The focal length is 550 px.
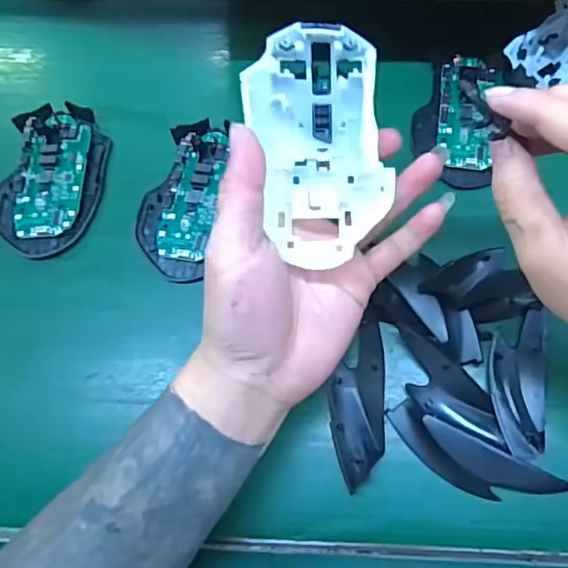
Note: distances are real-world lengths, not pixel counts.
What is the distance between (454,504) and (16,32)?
1.620 ft

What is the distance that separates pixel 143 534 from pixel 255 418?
67 millimetres

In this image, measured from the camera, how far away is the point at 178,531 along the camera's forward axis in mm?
279

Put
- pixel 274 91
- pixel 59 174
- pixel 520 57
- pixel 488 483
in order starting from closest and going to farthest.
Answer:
pixel 274 91
pixel 488 483
pixel 520 57
pixel 59 174

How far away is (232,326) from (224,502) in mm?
97

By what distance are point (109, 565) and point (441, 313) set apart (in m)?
0.204

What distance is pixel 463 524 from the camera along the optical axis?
33.1 cm

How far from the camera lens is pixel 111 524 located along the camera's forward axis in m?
0.271

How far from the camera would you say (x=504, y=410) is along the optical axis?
0.318 m

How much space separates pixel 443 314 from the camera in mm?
328

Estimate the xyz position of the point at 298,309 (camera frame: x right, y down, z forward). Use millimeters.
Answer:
(8, 11, 275)

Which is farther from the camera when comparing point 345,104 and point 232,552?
point 232,552

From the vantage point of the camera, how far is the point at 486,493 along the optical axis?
0.317 m

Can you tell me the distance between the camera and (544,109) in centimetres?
19.2

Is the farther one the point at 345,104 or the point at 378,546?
the point at 378,546

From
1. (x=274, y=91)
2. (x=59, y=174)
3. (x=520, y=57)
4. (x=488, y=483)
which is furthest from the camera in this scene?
(x=59, y=174)

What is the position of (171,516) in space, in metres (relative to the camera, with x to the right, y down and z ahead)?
(-0.048, 0.102, 0.276)

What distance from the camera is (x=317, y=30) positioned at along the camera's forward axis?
251 mm

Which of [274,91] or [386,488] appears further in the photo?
[386,488]

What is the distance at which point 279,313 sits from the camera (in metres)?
0.257

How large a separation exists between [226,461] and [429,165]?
17.3 centimetres

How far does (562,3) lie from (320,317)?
1.023 ft

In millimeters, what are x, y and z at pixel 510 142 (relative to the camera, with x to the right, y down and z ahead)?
(100, -62, 224)
